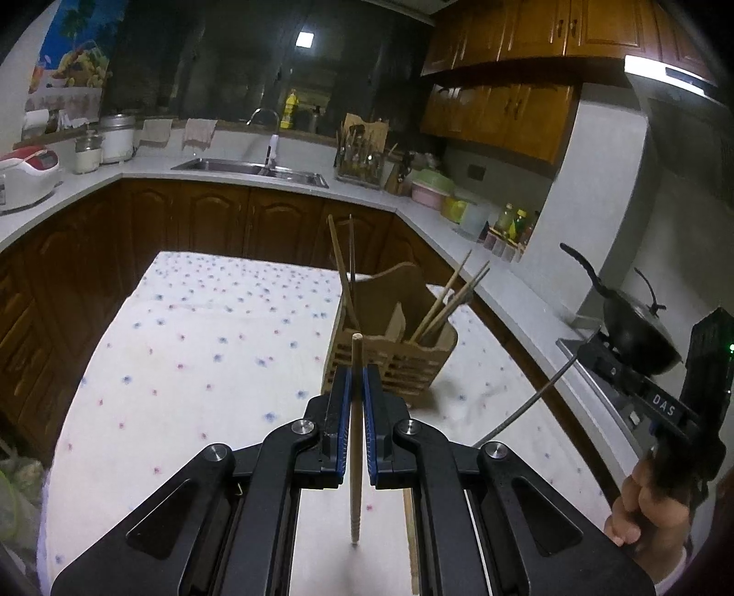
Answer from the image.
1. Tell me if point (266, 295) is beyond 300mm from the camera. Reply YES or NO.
YES.
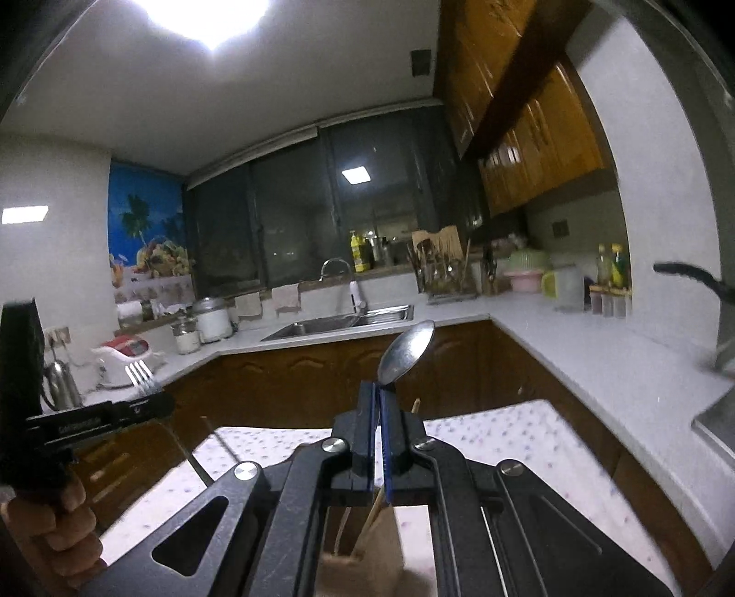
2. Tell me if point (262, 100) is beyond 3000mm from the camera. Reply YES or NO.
NO.
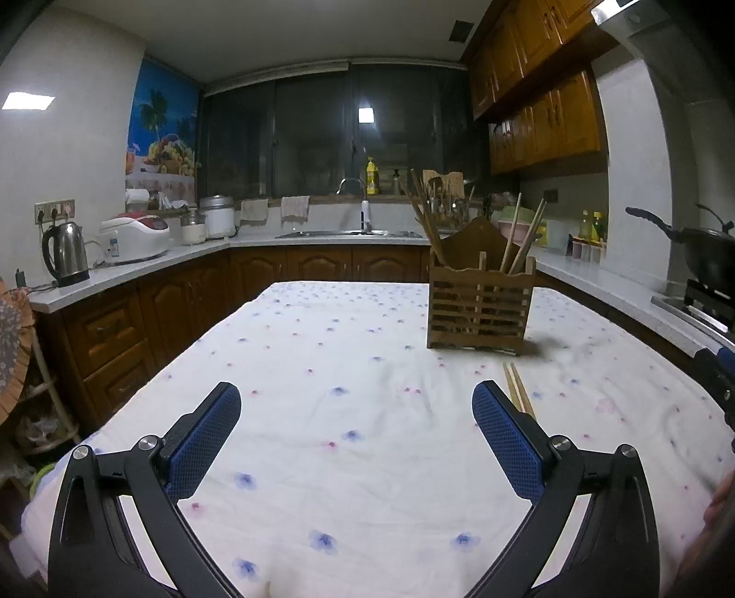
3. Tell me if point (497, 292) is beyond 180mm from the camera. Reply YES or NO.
YES.
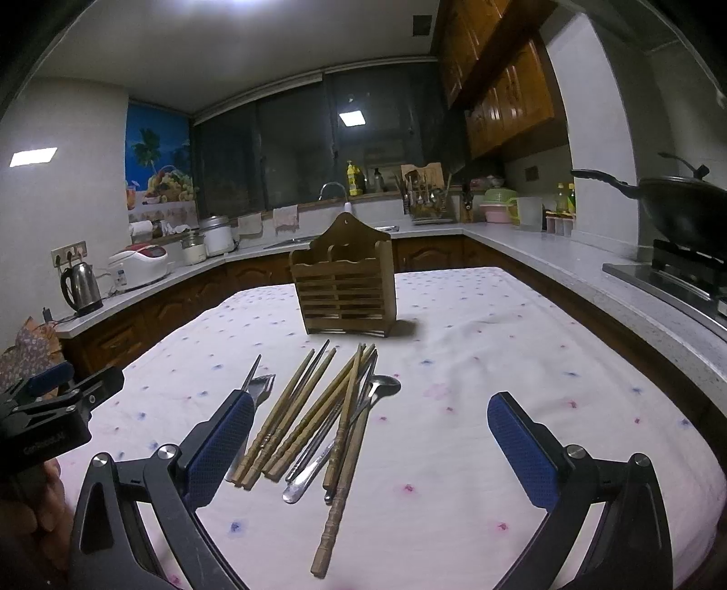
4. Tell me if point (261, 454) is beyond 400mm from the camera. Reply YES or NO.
NO.
